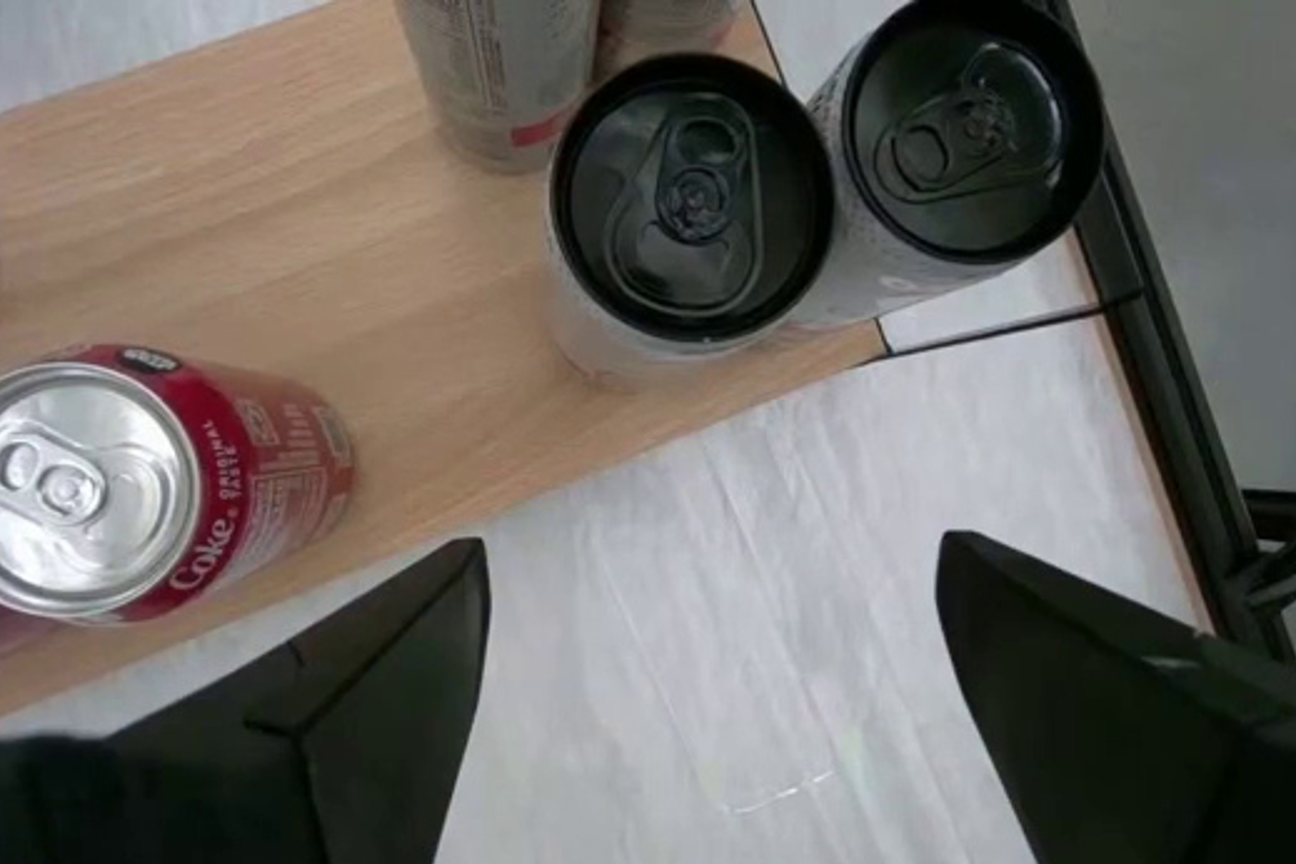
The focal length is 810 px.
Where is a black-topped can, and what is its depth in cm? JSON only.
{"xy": [687, 186], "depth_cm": 14.9}
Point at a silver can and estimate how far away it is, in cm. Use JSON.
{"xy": [500, 51], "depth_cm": 20.3}
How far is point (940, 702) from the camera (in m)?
0.361
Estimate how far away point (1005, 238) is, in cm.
15.4
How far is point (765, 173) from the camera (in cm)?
15.0
